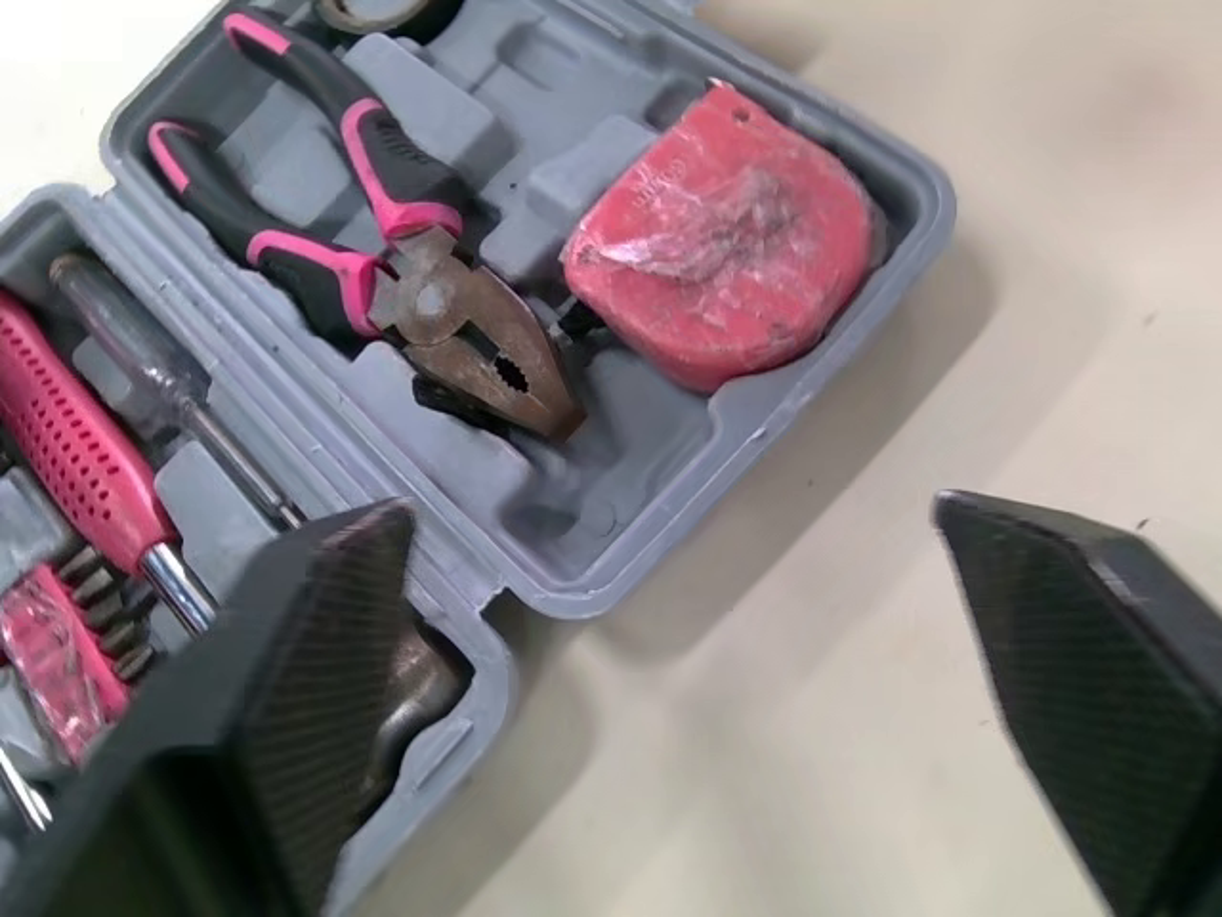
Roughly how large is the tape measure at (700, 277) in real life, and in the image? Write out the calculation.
True span ~ 5.4 cm
Endpoints: (636, 349), (819, 146)
Apparent span = sqrt((819 - 636)**2 + (349 - 146)**2) = 273 px
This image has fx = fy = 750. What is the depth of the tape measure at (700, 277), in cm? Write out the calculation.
Depth = focal length * true span / apparent span = 750 * 5.4 / 273 = 14.8 cm
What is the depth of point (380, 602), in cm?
8.8
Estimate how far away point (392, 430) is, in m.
0.163
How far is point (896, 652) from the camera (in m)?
0.135
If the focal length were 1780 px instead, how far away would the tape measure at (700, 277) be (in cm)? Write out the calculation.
Depth = focal length * true span / apparent span = 1780 * 5.4 / 273 = 35.2 cm
